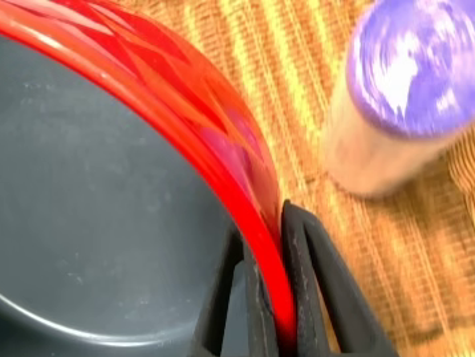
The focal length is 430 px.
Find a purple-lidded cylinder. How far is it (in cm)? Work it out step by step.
Pixel: (418, 85)
Edge pixels: (353, 35), (456, 139)
Span in pixels = sqrt((456 - 353)**2 + (139 - 35)**2) = 146 px
Real span ~ 5.7 cm
Distance from the camera = focal length * real span / span in pixels = 430 * 5.7 / 146 = 16.8 cm
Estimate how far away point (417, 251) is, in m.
0.266
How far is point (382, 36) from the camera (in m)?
0.167
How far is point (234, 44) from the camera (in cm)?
30.2
